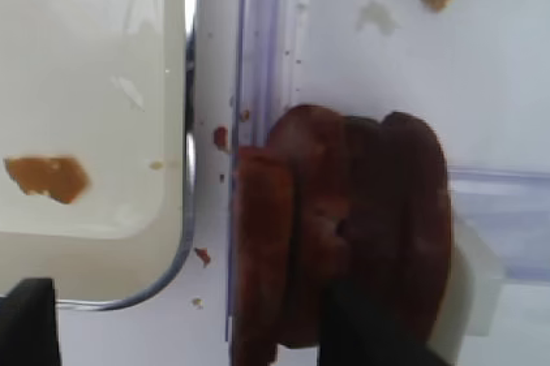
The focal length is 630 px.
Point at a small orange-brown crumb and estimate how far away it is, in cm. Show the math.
Location: (46, 176)
Opposite edges: (13, 180), (89, 180)
Size in the image = 89 - 13 = 76 px
True size ≈ 2.4 cm
Distance from the camera = focal length · true size / size in the image = 630 · 2.4 / 76 = 19.9 cm
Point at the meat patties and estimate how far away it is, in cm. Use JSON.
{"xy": [339, 244], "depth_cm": 13.4}
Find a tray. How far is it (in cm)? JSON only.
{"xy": [31, 240], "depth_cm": 20.6}
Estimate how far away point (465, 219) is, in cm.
19.0
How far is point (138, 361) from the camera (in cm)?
22.3
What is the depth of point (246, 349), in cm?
12.4
